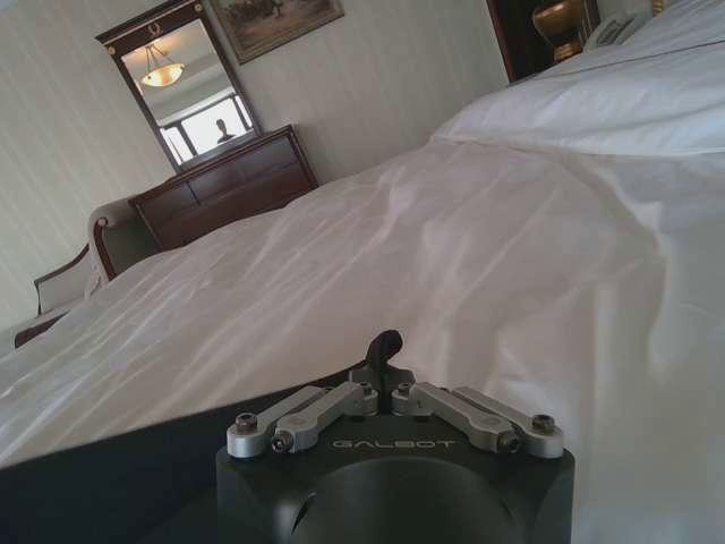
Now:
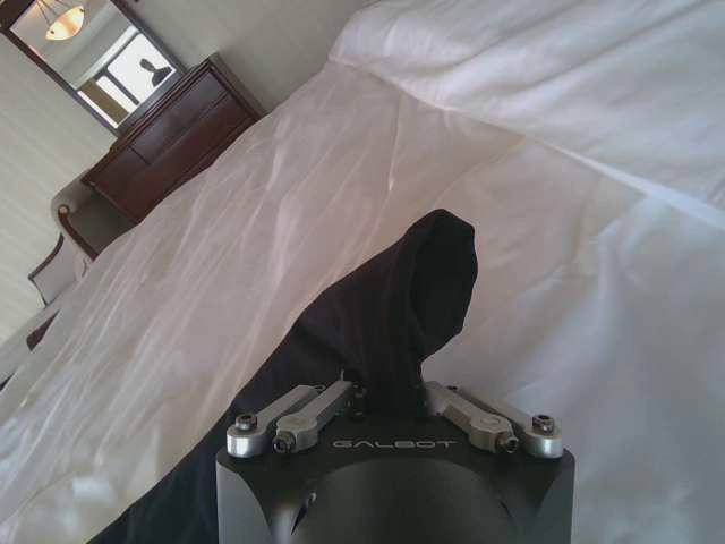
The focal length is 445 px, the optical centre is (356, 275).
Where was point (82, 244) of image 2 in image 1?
[104, 260]
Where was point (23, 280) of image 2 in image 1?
[27, 283]
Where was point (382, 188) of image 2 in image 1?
[618, 216]
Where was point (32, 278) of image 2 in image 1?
[37, 283]
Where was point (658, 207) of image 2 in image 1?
out of view
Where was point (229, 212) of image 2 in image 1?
[331, 235]
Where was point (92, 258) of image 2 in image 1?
[110, 277]
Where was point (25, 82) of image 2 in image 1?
[113, 103]
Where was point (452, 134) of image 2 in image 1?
[720, 173]
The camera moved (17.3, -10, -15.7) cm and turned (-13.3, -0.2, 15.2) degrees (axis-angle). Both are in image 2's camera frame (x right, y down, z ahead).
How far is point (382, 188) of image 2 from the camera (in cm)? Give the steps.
Match in image 1: (618, 216)
Lens distortion: small
With the camera's turn undone = (618, 216) rotated by (13.3, 0.2, -15.2) degrees = (600, 32)
Parallax in x = 600 - 382 = 218 px
Pixels from centre = 600 - 356 = 244 px
Depth = (focal length * move right - pixels from centre * move ahead) / parallax = (445 * 17.3 - 244 * (-15.7)) / 218 = (7698.5 - (-3830.8)) / 218 = 11529.3 / 218 = 52.9 cm
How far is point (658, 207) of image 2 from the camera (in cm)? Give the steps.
Match in image 1: out of view, so can't triangulate
Estimated depth ~ 25.9 cm
